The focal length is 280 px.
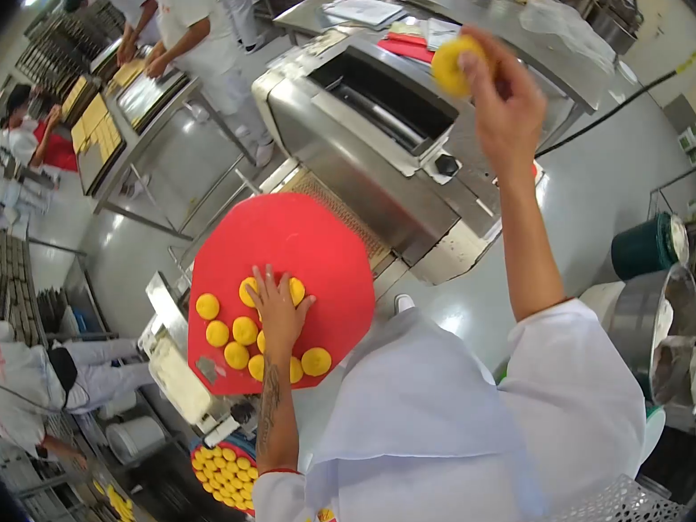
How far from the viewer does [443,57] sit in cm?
18.0

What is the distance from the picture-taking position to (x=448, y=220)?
1.498ft

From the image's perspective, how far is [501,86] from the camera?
16.8cm

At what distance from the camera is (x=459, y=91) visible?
19.0 cm

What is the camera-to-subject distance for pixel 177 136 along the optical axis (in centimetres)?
165.6

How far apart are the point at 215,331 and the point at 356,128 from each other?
507 millimetres

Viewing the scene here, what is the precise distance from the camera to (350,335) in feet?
1.660

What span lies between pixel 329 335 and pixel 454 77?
1.476 feet

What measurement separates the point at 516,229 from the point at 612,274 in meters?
1.867

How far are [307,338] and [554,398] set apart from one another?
415 mm

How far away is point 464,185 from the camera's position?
1.506 ft

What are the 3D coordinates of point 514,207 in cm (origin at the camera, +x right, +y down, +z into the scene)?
(16.8, -5.3, 23.7)

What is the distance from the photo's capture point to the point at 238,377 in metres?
0.539

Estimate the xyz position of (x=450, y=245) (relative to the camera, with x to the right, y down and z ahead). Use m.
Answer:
(0.179, -0.026, 0.456)

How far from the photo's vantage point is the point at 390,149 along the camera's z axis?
1.525 feet

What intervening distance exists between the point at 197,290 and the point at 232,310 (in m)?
0.138

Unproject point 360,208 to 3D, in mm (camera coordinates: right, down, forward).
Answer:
(30, -129, 671)
